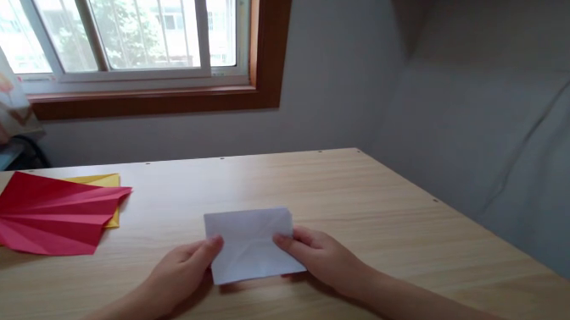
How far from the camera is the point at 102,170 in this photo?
54.4 cm

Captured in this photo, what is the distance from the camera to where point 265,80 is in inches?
43.23

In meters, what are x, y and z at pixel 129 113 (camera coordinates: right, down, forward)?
(-0.619, -0.253, 1.008)

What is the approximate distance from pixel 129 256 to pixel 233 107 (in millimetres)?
940

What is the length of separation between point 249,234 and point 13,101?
103.1cm

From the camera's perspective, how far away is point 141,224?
39.6 cm

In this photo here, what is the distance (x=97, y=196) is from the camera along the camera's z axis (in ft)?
1.404

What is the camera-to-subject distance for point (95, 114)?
0.947 m

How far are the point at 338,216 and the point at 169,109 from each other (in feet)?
3.001

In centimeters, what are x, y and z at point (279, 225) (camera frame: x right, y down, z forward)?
(-0.7, 10.7, 32.7)

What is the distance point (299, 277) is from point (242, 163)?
0.362 m

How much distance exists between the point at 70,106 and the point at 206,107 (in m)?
0.507

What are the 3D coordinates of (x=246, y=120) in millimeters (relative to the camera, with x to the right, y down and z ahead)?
(-171, -224, 1190)

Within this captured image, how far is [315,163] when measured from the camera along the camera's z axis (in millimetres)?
651

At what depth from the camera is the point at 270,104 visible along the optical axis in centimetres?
117.2

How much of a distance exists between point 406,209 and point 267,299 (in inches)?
12.49

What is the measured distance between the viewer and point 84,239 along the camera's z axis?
13.27 inches

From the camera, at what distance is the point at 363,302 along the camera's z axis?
0.292m
